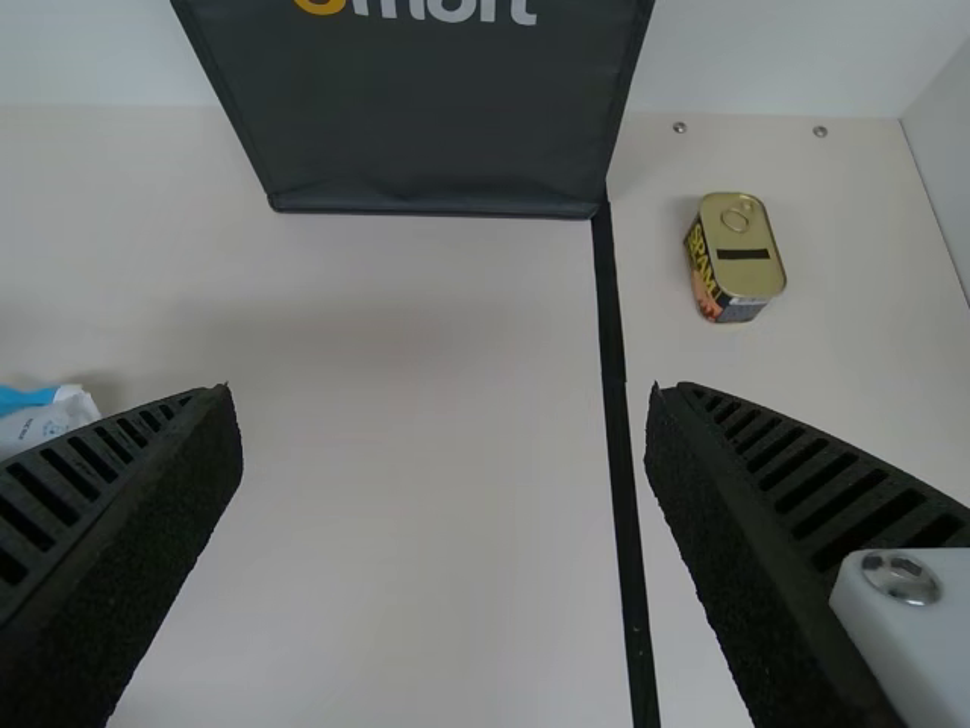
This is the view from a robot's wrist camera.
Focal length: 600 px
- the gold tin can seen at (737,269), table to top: 4.6 cm
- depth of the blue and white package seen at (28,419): 40.0 cm
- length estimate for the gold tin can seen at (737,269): 10.7 cm
